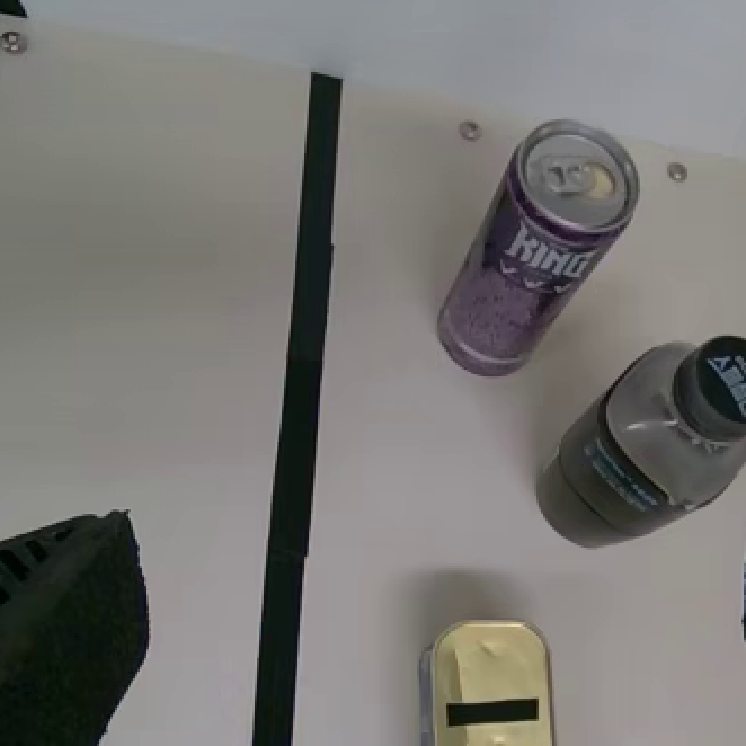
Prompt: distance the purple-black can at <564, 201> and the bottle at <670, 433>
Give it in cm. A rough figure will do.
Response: ~11 centimeters.

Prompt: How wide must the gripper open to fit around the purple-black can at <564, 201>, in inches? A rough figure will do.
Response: ~2 inches.

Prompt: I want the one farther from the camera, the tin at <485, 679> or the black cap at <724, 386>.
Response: The tin.

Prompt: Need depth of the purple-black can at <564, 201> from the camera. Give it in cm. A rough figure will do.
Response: ~37 centimeters.

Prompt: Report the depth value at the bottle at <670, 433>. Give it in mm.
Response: ~364 millimeters.

